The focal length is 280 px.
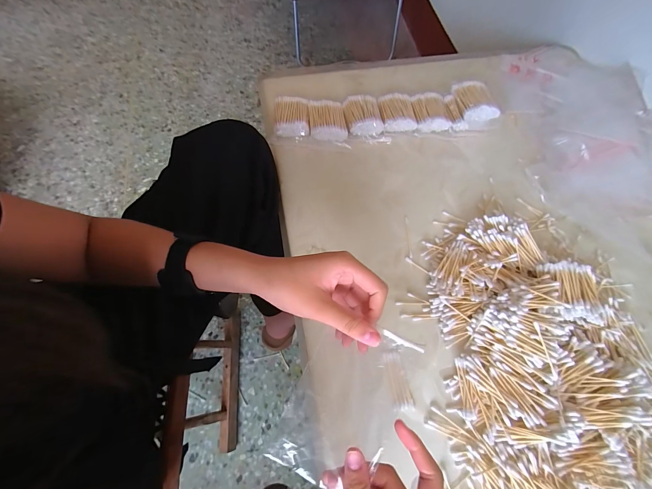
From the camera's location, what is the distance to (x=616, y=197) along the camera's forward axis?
47.8 centimetres

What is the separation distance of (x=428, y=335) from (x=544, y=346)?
130 millimetres

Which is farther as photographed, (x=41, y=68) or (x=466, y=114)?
(x=41, y=68)

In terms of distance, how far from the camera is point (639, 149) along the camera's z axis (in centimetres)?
50.5

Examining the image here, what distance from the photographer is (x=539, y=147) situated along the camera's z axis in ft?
1.696

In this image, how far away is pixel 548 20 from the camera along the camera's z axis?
4.665ft

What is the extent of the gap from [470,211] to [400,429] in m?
0.359

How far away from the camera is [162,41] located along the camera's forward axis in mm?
1257

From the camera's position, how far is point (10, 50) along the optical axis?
3.774 feet

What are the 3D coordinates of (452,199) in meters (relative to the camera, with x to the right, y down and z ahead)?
(0.211, -0.075, 0.473)

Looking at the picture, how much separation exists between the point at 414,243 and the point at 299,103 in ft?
1.030

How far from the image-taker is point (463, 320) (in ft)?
1.252

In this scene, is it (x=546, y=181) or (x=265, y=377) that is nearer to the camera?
(x=546, y=181)

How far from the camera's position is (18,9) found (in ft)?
4.155

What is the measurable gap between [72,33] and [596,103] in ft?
6.045

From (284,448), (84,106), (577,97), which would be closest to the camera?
(577,97)

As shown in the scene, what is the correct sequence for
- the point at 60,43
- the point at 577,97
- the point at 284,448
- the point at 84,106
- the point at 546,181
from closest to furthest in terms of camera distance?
1. the point at 546,181
2. the point at 577,97
3. the point at 284,448
4. the point at 84,106
5. the point at 60,43

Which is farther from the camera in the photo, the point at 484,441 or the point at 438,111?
the point at 438,111

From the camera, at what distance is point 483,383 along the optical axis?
0.346 meters

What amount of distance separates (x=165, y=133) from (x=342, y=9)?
2.948 feet

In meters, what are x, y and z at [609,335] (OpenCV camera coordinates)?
(0.365, 0.117, 0.368)

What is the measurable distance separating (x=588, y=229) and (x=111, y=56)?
1.672 m

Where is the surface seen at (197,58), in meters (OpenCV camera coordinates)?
(-0.530, -0.766, 1.172)
